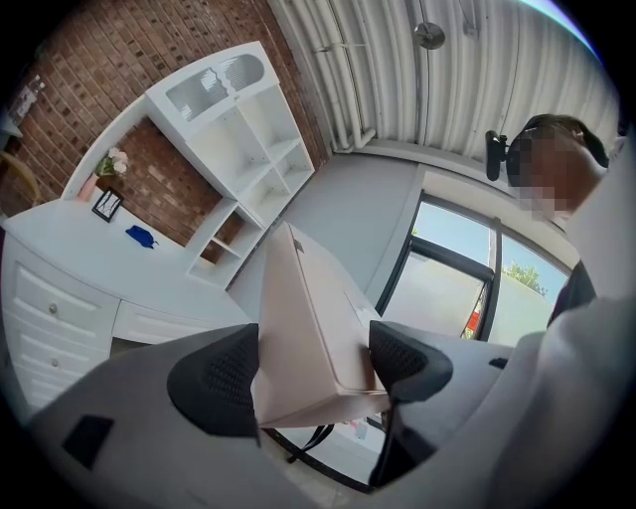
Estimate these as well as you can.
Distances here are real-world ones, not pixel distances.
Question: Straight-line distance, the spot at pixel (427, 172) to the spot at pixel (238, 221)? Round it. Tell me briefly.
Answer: Roughly 181 cm.

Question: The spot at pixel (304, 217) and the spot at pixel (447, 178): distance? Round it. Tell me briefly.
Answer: Estimated: 147 cm.

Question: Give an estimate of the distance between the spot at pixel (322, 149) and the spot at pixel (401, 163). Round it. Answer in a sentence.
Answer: My estimate is 89 cm.

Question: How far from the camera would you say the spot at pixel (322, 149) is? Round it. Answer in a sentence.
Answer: Its depth is about 153 cm.

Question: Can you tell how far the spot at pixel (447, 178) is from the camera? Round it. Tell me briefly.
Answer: 110 cm or so.

